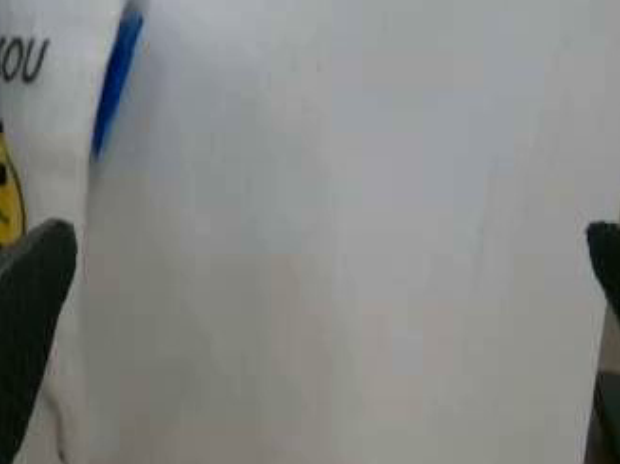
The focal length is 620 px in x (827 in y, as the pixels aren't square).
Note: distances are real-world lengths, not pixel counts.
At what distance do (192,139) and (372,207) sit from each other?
15.2 cm

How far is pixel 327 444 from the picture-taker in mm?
545

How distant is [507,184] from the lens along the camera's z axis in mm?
521

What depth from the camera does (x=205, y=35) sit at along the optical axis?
1.538 feet

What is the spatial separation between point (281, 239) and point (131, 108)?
0.468 ft

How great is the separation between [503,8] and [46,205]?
360 mm

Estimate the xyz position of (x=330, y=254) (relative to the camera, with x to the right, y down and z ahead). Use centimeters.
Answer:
(1.6, 1.4, 51.4)

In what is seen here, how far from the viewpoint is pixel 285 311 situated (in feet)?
1.699

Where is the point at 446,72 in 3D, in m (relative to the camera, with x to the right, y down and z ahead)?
(0.107, -0.095, 0.498)

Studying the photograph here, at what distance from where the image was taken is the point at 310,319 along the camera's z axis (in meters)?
0.521

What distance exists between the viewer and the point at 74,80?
0.371 m

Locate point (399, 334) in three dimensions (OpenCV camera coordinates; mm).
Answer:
(74, 66, 534)

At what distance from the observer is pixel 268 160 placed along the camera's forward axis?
19.40 inches

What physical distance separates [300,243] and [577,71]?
24.7 centimetres

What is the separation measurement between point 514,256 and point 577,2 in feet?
0.525

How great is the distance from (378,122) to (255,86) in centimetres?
10.1

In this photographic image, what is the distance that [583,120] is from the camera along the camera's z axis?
0.520 m

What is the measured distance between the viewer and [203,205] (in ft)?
1.618
